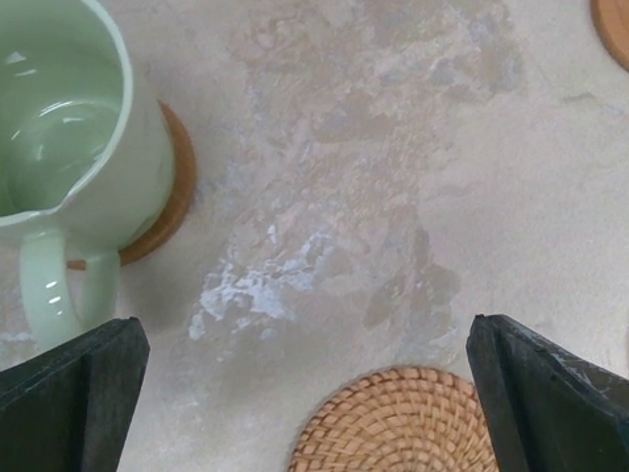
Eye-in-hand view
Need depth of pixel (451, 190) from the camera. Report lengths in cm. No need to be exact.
Approximately 27 centimeters
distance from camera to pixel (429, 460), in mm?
Approximately 243 millimeters
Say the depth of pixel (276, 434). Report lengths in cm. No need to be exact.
Approximately 25 centimeters
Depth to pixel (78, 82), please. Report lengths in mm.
Approximately 243 millimeters
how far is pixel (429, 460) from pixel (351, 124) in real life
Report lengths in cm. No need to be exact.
Approximately 16 centimeters
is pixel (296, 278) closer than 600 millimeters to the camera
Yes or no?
Yes
